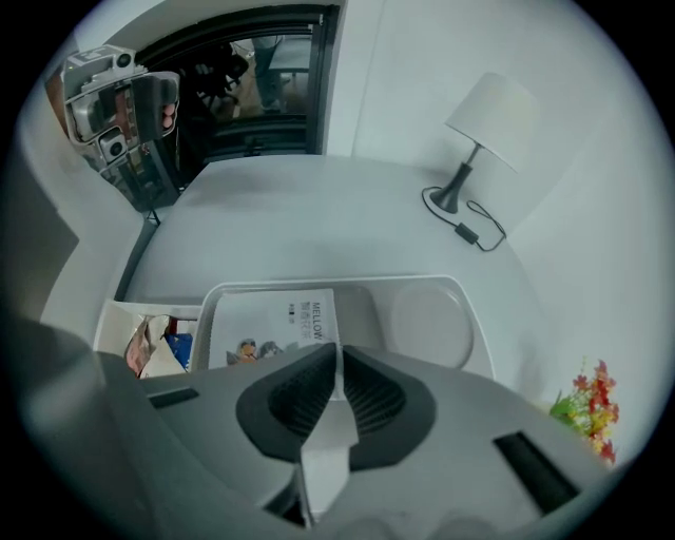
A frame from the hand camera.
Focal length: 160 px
Is the gap between the camera and the point seen at (x=276, y=322) smaller than 30 centimetres? Answer yes or no.
=> Yes.
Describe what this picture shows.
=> A fisheye view over a gripper shows a white table with a lamp, a tray holding a printed white item, a box of packets and some flowers, with a dark-framed glass opening behind.
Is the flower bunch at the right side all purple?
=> No, the flowers are red and yellow with some green.
dist the spot at pixel (x=295, y=182) to the point seen at (x=276, y=322)?
=> 36.3 centimetres.
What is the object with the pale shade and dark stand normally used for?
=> It is a lamp, normally used to light up a room or table.
Work out which of the spot at pixel (x=230, y=176) and the spot at pixel (x=292, y=302) is closer to the camera.
=> The spot at pixel (x=292, y=302).
